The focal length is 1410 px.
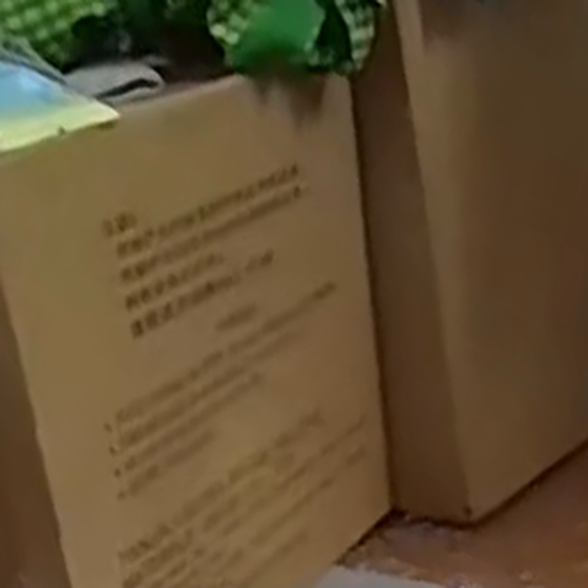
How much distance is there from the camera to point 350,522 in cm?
80.3

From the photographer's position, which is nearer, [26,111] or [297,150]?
[26,111]

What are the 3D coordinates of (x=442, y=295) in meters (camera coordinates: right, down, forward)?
(0.083, 0.001, 0.787)

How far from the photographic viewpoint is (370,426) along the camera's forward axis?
81.6 centimetres

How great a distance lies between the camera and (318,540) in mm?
773

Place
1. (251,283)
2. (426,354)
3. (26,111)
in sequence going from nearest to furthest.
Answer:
1. (26,111)
2. (251,283)
3. (426,354)

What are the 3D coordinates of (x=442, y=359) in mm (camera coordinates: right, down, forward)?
(84, 37, 797)

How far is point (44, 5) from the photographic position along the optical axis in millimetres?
691

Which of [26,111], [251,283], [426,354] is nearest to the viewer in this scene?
[26,111]

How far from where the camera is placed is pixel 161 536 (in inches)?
25.49

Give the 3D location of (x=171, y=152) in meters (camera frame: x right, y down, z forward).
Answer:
(-0.054, -0.062, 0.637)

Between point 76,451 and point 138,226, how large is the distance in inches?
4.04

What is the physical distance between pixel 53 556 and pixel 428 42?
1.113 ft

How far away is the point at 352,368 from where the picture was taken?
2.605 ft

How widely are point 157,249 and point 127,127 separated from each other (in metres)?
0.06

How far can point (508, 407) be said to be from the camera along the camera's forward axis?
83.6 cm

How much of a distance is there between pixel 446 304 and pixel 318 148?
0.387ft

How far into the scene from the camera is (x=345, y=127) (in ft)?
2.51

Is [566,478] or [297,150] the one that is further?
[566,478]

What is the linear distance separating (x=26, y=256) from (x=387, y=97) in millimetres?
272

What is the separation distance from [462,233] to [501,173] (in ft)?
0.15

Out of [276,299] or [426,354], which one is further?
[426,354]

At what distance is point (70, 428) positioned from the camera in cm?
58.5
